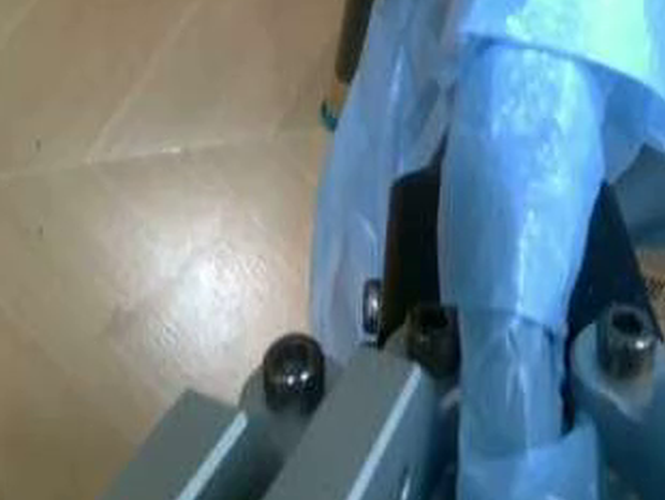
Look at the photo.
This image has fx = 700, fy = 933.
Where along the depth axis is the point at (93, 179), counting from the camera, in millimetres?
813 mm
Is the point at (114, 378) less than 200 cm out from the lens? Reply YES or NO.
YES
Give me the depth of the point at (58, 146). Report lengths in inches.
32 in
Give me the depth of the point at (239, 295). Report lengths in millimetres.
807 mm
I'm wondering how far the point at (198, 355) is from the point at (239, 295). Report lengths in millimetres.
64 mm
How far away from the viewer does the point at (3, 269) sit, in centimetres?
80 cm
